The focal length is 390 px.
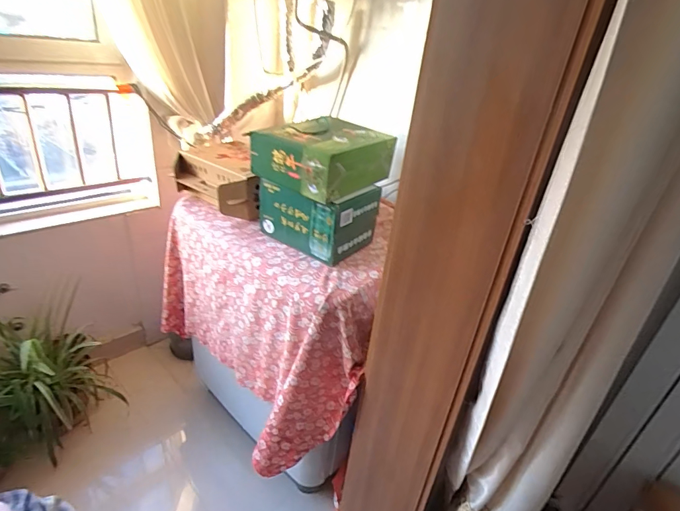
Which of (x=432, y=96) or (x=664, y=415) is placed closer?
(x=432, y=96)

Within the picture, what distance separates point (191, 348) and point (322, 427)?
3.345ft

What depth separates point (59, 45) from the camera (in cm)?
125.6

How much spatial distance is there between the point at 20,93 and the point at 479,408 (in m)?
1.552

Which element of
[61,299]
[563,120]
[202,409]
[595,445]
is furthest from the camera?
[202,409]

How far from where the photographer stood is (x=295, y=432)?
3.557 ft

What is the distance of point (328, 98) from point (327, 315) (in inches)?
37.15

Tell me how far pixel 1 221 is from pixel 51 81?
1.647ft

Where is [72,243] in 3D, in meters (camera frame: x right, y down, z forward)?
(-1.007, -0.044, 1.482)

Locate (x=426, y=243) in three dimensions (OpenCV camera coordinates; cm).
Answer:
(16.5, -2.3, 74.6)

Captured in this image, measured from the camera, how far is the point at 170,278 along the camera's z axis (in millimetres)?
1413

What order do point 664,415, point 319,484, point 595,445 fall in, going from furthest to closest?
1. point 319,484
2. point 595,445
3. point 664,415

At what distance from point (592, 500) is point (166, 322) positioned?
1479 millimetres

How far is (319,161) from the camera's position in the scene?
0.886 meters

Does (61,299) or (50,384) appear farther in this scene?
(61,299)

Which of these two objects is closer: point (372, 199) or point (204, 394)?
point (372, 199)

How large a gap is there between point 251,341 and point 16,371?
82.3cm

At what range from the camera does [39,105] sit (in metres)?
1.300

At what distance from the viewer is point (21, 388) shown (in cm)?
128.0

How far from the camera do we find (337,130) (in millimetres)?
1039

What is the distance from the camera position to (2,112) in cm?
124.8

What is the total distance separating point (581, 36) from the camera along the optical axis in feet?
1.635

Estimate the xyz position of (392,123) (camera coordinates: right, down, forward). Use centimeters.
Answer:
(22.5, -56.5, 168.6)
